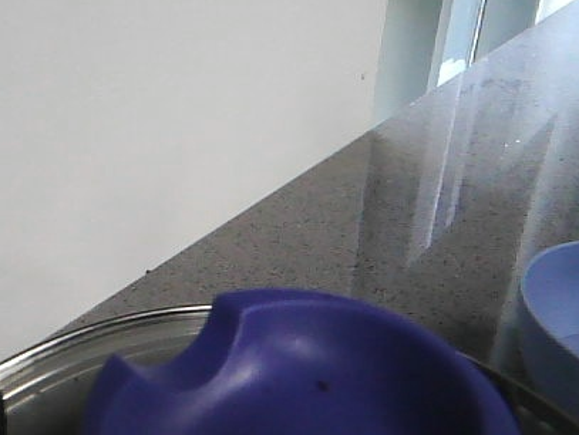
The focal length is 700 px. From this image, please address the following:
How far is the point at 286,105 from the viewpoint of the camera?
1.879 feet

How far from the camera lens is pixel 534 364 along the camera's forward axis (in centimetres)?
36.2

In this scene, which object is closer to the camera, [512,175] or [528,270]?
[528,270]

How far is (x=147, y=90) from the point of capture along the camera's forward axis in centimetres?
41.6

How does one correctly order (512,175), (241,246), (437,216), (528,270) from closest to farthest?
(528,270) < (241,246) < (437,216) < (512,175)

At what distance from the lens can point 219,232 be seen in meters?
0.53

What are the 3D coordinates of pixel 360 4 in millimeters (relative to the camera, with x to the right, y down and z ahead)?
(62, -188, 632)

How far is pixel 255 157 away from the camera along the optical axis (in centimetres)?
55.3

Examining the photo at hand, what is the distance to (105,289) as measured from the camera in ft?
1.43

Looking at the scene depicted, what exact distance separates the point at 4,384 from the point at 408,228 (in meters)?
0.48

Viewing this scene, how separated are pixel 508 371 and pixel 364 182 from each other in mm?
248

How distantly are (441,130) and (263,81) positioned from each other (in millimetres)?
291

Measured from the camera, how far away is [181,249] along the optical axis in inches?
19.67

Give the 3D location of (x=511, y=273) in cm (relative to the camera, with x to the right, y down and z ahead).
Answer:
(15.8, 4.0, 51.9)

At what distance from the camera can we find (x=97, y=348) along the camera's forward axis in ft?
0.55

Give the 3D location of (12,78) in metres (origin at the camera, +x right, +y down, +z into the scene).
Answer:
(-0.132, -0.066, 0.327)

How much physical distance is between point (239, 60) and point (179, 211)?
0.11 metres

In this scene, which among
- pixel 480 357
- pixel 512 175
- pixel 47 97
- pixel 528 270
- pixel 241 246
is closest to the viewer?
pixel 47 97

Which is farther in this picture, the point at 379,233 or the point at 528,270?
the point at 379,233

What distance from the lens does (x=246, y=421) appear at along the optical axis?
104mm

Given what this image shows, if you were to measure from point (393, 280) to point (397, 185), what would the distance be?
0.16 metres

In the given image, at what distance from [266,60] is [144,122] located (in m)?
0.14

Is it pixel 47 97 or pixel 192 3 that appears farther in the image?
pixel 192 3
